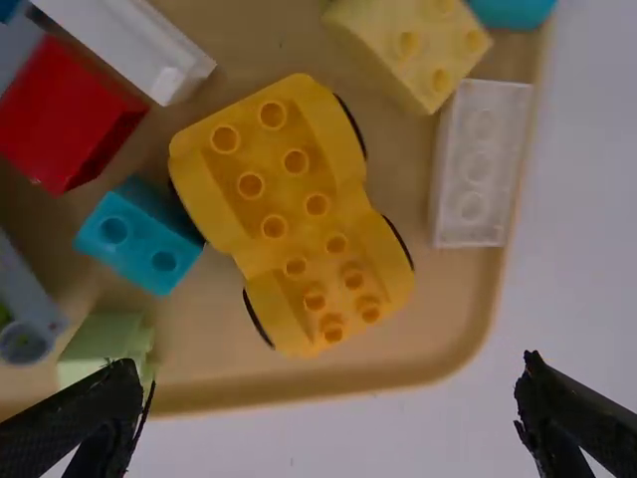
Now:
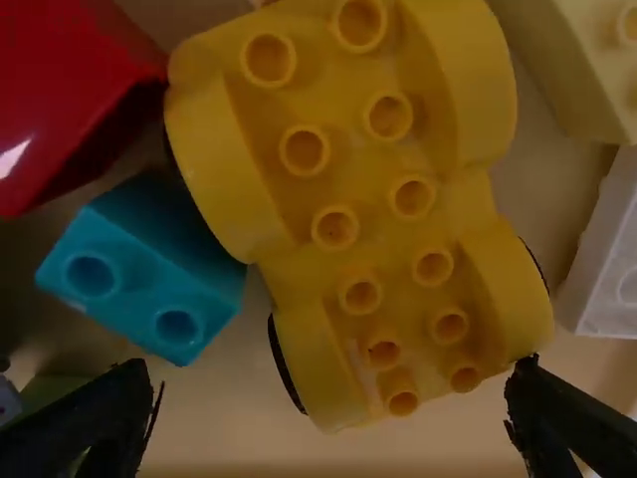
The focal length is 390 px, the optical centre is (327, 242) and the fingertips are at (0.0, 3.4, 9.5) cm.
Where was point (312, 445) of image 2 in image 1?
[280, 363]
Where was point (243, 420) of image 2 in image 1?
[229, 347]
